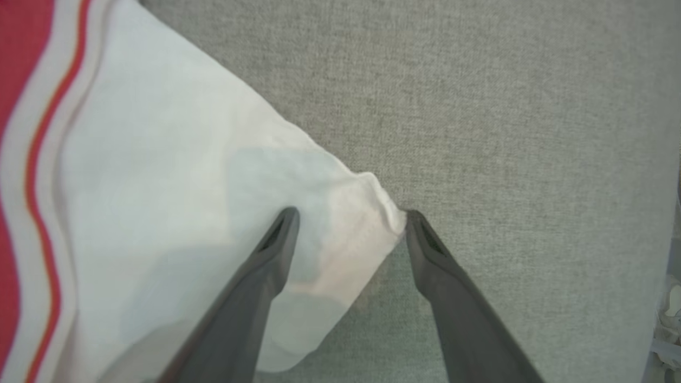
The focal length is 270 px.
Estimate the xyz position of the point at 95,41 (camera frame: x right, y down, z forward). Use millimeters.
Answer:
(-78, -48, 80)

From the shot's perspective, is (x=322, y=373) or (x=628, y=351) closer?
(x=322, y=373)

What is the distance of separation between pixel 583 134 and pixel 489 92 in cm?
5.8

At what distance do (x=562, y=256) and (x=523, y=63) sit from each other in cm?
9.2

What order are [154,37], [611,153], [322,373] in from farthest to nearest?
[611,153]
[322,373]
[154,37]

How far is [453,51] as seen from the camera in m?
0.104

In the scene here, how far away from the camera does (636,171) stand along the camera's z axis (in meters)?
0.135

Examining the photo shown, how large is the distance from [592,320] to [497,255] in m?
0.079

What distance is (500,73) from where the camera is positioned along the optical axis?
109 millimetres

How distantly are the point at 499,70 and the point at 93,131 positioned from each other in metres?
0.151

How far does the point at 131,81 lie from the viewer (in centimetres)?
8.3

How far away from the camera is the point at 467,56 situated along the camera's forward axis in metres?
0.106

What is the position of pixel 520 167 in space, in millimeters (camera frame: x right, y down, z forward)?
(79, -10, 115)

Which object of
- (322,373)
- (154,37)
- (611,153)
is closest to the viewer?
(154,37)

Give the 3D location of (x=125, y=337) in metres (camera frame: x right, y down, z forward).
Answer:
(-0.074, 0.050, 0.088)

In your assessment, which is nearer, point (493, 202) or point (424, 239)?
point (424, 239)

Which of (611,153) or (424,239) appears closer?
(424,239)

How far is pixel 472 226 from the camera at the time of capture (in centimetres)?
11.2

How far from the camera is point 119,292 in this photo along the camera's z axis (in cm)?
8.6

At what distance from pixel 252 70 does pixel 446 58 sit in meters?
0.074

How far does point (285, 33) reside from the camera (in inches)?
3.59

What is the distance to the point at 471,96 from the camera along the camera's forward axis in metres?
0.107

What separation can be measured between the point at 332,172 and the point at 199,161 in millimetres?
45
